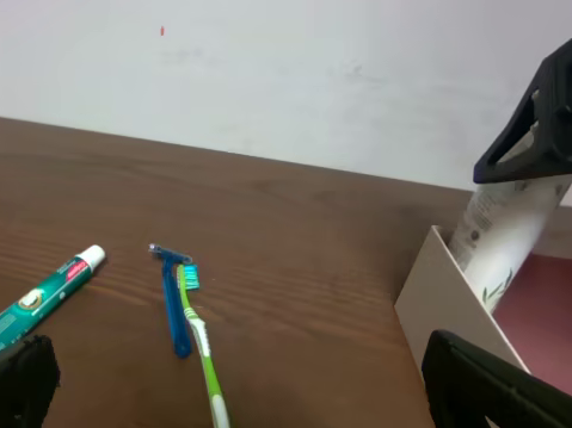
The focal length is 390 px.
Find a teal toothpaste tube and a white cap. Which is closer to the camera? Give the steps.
Teal toothpaste tube: pixel (14, 322), depth ≈ 28.2 cm
White cap: pixel (93, 254), depth ≈ 34.7 cm
Comparison: 28.2 < 34.7
Closer: teal toothpaste tube
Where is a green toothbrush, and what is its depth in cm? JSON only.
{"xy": [186, 270], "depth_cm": 35.8}
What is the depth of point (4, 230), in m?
0.40
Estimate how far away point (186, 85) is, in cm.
57.6
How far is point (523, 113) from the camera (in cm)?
22.0
